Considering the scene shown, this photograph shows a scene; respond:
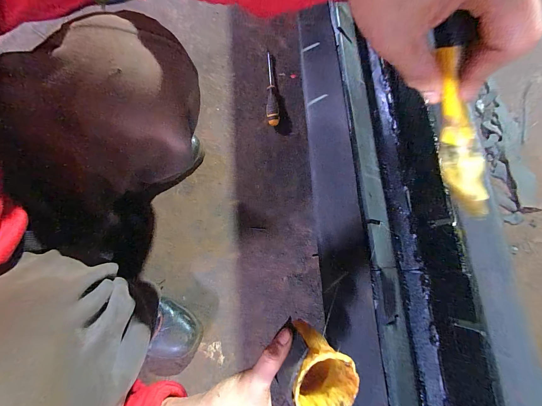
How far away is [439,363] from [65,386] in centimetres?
34.8

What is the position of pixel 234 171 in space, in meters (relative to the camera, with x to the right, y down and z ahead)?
(-0.092, -0.079, 0.630)

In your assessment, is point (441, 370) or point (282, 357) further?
point (441, 370)

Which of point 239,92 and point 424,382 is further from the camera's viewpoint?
point 239,92

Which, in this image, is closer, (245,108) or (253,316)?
(253,316)

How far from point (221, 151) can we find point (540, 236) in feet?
2.572

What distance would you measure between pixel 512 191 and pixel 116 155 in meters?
0.823

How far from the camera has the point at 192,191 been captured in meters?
0.614

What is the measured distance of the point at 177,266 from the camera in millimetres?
562

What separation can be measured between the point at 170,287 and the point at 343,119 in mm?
488

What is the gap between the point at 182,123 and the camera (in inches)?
10.22

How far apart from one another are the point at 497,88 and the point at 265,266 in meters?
0.786

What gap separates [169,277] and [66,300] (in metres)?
0.379

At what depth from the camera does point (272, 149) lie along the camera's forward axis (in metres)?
0.641

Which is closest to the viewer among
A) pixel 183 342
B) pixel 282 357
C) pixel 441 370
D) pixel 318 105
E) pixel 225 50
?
pixel 282 357

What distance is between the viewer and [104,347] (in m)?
0.190

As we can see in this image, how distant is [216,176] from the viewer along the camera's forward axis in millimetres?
621

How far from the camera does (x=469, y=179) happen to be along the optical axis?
0.195m

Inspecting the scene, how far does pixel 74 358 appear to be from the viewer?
0.548 feet

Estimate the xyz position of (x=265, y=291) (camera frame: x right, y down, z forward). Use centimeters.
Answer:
(-1.3, 19.9, 55.9)

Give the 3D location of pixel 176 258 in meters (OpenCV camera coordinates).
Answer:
(-0.216, 0.126, 0.566)

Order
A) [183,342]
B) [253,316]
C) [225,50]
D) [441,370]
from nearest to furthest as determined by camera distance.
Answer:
1. [441,370]
2. [183,342]
3. [253,316]
4. [225,50]

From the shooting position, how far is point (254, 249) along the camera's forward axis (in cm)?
58.0
